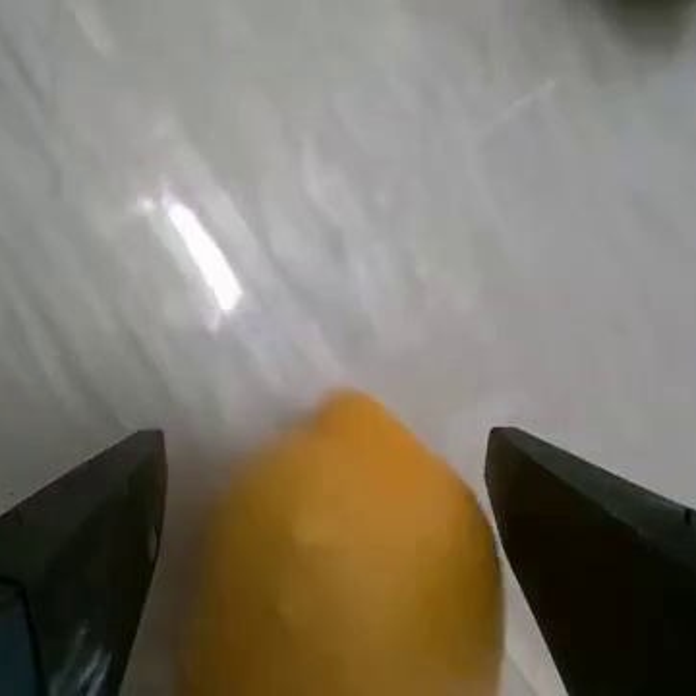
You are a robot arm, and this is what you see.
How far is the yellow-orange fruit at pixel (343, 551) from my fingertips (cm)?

It's 1.9 cm.

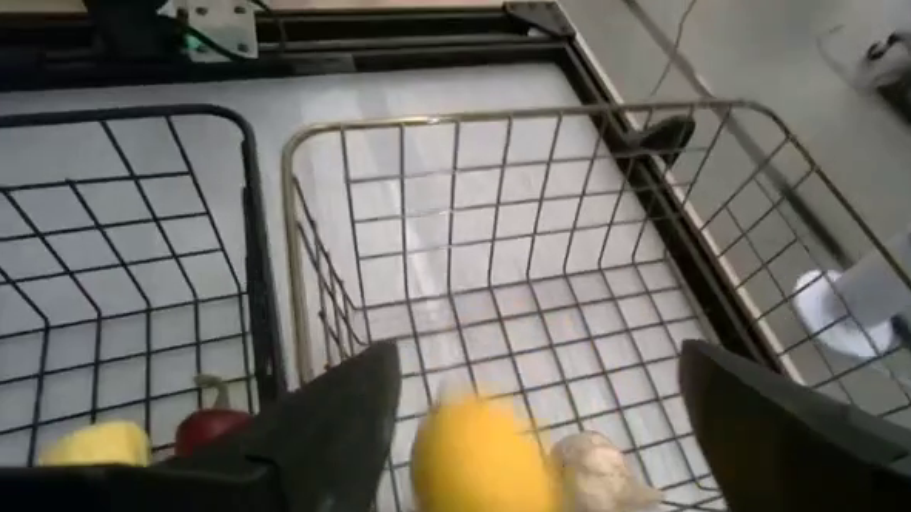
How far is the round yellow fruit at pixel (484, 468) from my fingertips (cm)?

It's 8.0 cm.

